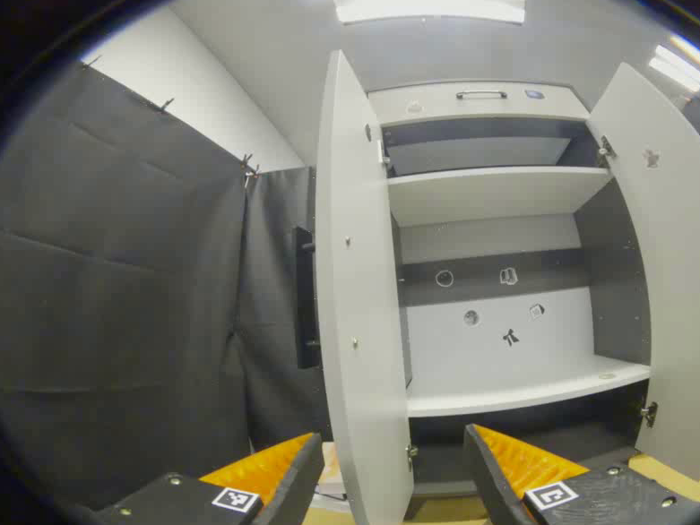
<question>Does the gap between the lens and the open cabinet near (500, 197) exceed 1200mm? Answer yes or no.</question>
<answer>no</answer>
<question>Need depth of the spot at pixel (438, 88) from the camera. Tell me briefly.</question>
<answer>Roughly 523mm.</answer>
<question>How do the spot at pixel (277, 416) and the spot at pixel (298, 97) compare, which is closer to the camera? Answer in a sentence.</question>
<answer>The spot at pixel (277, 416) is in front.</answer>
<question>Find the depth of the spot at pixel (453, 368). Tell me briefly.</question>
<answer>Roughly 645mm from the viewpoint.</answer>
